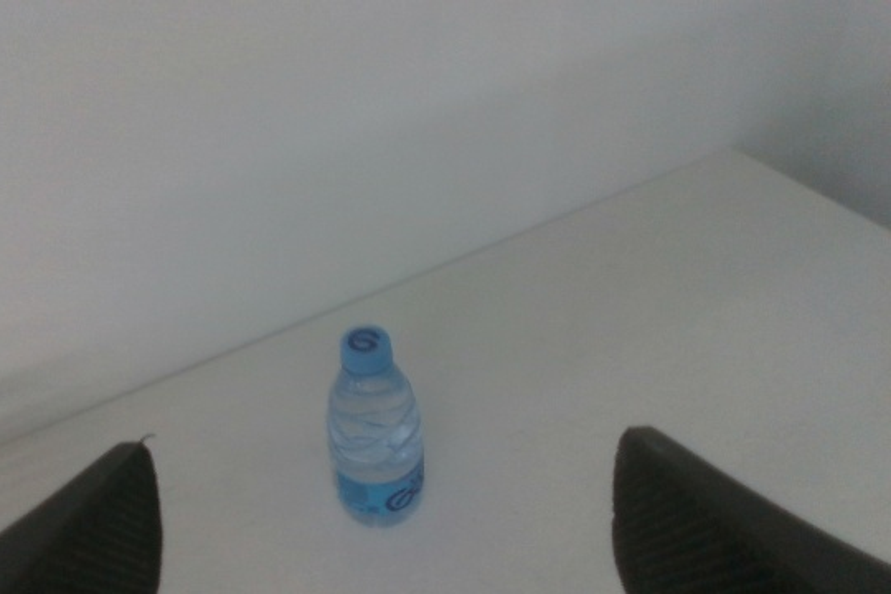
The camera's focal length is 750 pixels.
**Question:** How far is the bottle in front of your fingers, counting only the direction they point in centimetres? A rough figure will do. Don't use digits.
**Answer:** Thirty centimetres.

